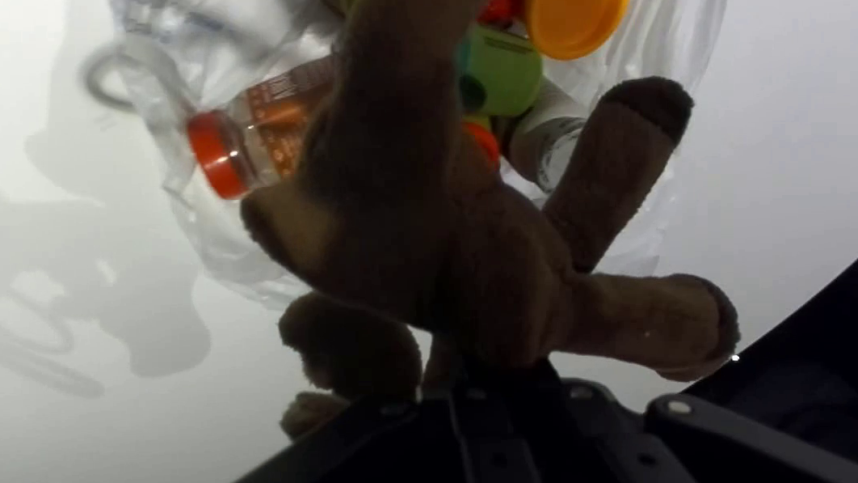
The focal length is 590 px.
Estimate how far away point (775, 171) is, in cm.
45.0
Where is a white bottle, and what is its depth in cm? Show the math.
Position in the image: (548, 129)
Edge pixels: (519, 174), (574, 99)
Span in the image = sqrt((574 - 519)^2 + (174 - 99)^2) = 93 px
Actual span: about 4.6 cm
Distance from the camera = focal length * actual span / span in the image = 590 * 4.6 / 93 = 29.2 cm
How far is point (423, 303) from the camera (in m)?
0.136
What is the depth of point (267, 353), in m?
0.447
